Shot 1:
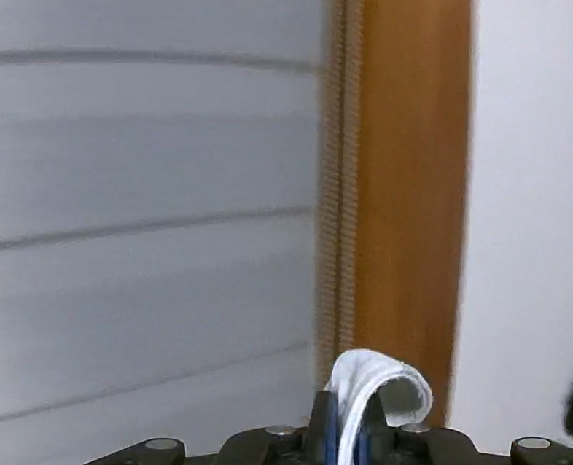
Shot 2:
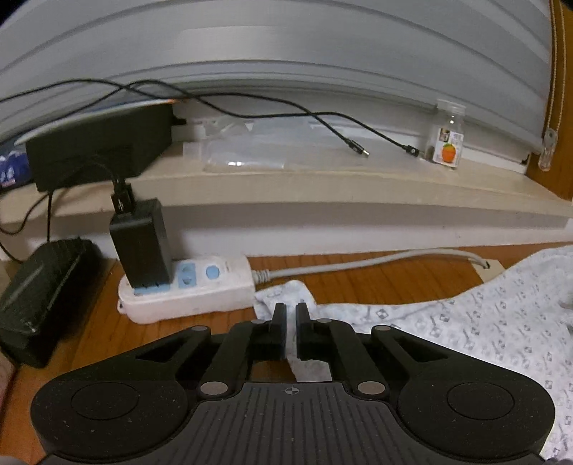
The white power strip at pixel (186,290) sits 21 cm from the camera.
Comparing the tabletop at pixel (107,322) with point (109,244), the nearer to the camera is the tabletop at pixel (107,322).
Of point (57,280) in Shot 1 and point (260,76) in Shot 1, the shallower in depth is point (57,280) in Shot 1.
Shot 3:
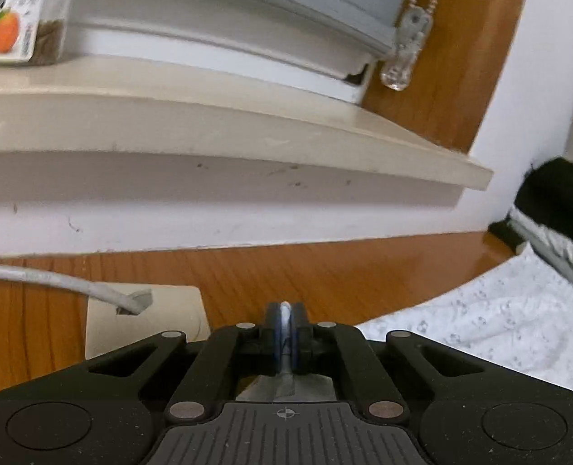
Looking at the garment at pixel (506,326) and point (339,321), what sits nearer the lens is point (339,321).
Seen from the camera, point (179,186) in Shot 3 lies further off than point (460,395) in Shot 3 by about 14 cm.
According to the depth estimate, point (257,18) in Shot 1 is 41 cm from the camera.
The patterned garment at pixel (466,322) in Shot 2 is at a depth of 21 cm.
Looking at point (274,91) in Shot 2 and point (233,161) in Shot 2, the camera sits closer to point (233,161) in Shot 2.
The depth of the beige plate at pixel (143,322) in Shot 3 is 16 cm.
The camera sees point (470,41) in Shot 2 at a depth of 23 cm.
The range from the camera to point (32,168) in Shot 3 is 14 cm.
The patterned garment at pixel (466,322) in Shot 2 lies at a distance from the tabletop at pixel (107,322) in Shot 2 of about 34 cm.
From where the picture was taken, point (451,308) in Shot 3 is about 25 cm away.
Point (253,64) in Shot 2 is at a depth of 24 cm.
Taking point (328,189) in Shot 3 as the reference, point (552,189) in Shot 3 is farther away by 20 cm.
